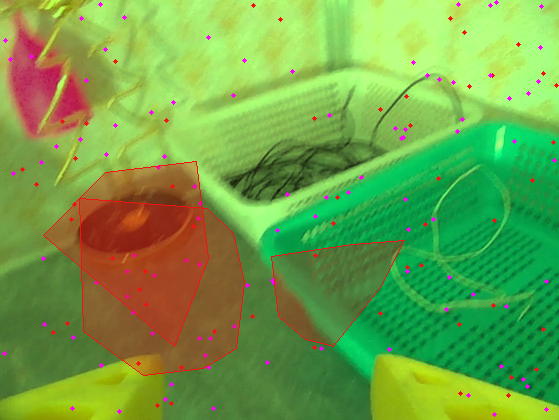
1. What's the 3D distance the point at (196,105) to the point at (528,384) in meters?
It comes to 0.557 meters.
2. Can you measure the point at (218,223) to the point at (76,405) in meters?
I'd say 0.531 meters.
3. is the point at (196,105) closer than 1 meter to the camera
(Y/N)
Y
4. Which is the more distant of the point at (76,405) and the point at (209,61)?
The more distant is the point at (209,61).
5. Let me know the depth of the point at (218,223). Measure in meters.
Around 0.598 meters.
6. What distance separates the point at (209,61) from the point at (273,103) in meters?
roughly 0.116 meters
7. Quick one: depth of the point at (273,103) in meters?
Roughly 0.675 meters.
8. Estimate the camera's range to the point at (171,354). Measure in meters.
Its depth is about 0.429 meters.
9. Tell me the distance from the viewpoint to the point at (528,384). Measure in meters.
That's 0.367 meters.
